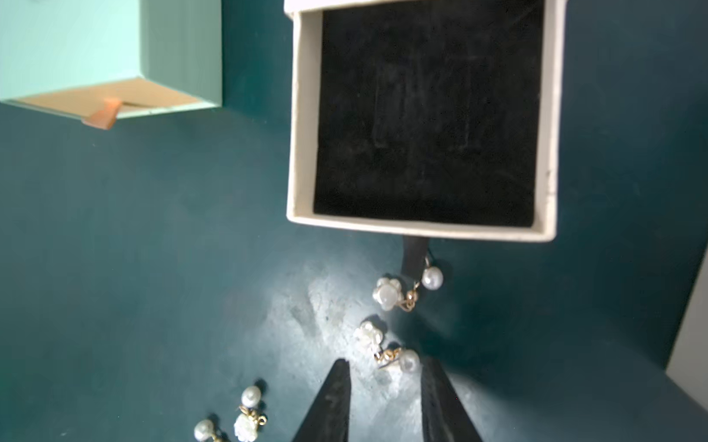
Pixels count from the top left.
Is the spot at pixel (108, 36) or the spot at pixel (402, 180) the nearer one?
The spot at pixel (402, 180)
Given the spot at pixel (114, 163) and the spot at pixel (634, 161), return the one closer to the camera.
The spot at pixel (634, 161)
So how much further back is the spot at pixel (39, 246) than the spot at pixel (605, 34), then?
Approx. 11.3 cm
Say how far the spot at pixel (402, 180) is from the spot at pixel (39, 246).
Approx. 24.6 cm
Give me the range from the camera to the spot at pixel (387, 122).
Approx. 9.9 cm
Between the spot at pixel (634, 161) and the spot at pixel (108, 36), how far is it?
Approx. 19.9 cm
